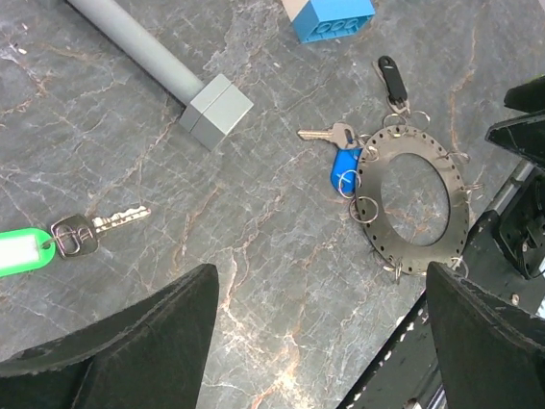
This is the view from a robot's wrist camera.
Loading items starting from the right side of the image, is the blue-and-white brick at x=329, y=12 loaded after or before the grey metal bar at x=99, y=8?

before

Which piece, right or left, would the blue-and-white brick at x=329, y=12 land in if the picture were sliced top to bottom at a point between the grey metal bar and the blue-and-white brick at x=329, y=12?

right

